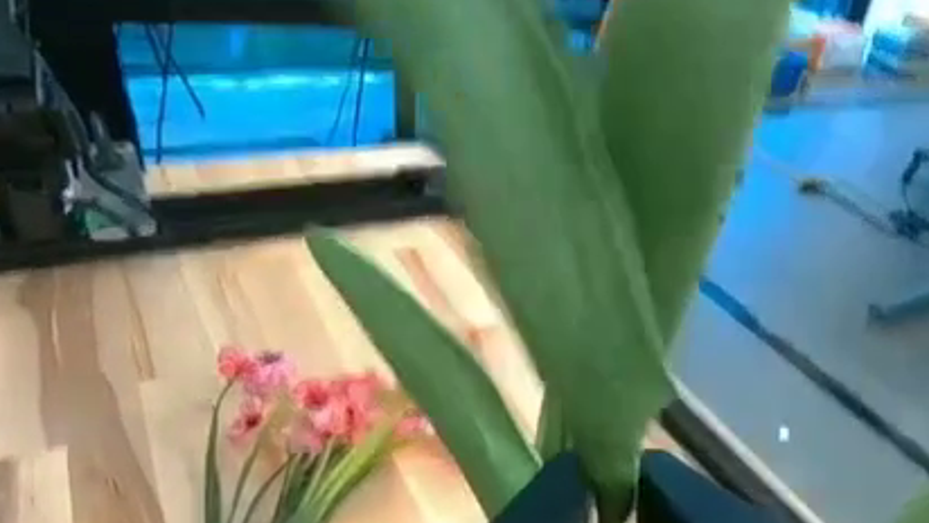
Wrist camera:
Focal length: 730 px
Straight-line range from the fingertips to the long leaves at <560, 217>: 0.039 m.
